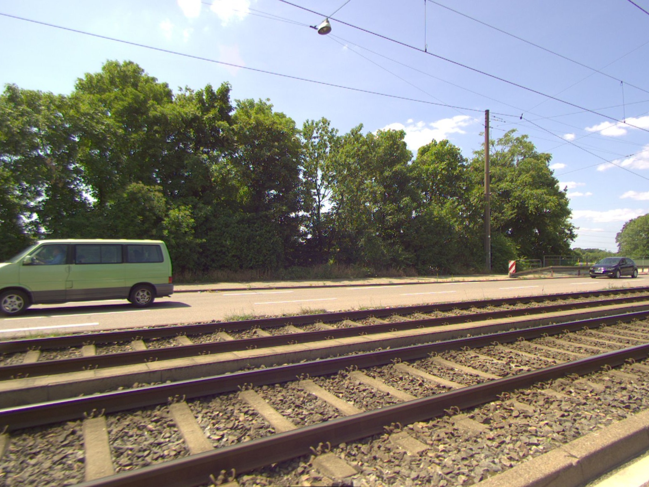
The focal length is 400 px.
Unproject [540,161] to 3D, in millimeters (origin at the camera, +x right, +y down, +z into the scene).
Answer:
(17583, -6405, 32713)

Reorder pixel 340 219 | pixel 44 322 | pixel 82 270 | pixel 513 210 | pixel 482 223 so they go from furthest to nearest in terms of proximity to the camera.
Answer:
1. pixel 513 210
2. pixel 482 223
3. pixel 340 219
4. pixel 82 270
5. pixel 44 322

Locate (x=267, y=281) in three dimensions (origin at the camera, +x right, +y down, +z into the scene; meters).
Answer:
(-2.78, 1.77, 19.55)

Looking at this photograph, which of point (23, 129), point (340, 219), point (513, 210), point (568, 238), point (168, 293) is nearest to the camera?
point (168, 293)

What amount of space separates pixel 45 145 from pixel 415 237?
22.0m

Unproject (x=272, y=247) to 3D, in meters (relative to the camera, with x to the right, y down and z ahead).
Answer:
(-2.94, 0.24, 22.62)

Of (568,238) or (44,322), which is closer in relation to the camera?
(44,322)

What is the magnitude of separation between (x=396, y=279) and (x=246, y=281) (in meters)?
7.82

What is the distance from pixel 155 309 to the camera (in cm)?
1007

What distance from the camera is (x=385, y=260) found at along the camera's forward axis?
26432 mm

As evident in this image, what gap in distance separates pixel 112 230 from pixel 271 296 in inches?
401

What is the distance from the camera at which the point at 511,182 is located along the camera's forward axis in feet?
123

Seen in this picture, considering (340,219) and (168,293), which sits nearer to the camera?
(168,293)

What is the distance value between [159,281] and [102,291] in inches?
57.6

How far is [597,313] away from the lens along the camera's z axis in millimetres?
9093

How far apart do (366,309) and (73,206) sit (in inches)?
640

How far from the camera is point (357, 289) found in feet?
52.6

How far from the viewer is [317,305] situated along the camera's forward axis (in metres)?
10.9

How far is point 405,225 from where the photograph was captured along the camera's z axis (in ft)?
90.1

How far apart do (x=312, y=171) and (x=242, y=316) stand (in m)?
21.8

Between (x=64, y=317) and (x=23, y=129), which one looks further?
(x=23, y=129)

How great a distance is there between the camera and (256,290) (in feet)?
52.5

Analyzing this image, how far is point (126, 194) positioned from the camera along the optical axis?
19244mm
